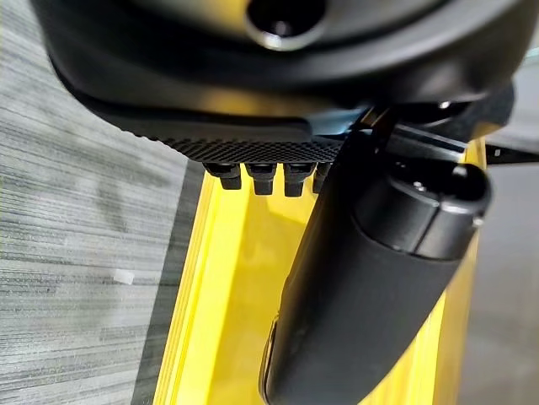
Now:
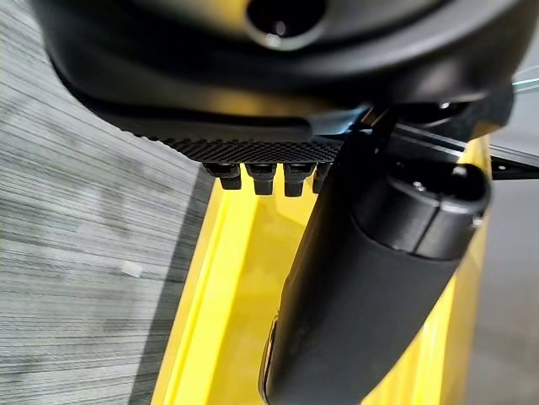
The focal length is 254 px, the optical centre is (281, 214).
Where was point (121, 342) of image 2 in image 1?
[119, 349]
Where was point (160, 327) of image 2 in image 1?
[157, 332]
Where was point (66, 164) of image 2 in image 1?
[46, 175]
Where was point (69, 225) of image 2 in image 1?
[55, 238]
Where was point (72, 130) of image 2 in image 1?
[48, 139]
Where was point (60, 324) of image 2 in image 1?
[54, 337]
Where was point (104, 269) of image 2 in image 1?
[95, 279]
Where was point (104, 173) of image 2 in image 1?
[86, 181]
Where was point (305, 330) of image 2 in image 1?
on the gripper
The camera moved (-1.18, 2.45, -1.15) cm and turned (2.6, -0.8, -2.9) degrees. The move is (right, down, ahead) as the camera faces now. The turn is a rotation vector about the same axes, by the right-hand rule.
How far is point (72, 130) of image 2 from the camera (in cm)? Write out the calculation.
Same point in image 1: (48, 139)
Lens distortion: small
Without the rotation = (48, 139) rotated by (-2.6, 0.8, 2.9) degrees = (61, 141)
Disparity in x = 61 - 72 = -11 px
Pixels from centre = 61 - 281 = -220 px
Depth = (focal length × move right - pixels from centre × move ahead) / disparity = (254 × (-1.18) - (-220) × (-1.15)) / (-11) = (-299.72 - 253) / (-11) = -552.72 / (-11) = 50.2 cm
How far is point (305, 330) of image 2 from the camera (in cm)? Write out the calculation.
Same point in image 1: it moves with the camera, so can't triangulate
Estimated depth ≈ 8.6 cm
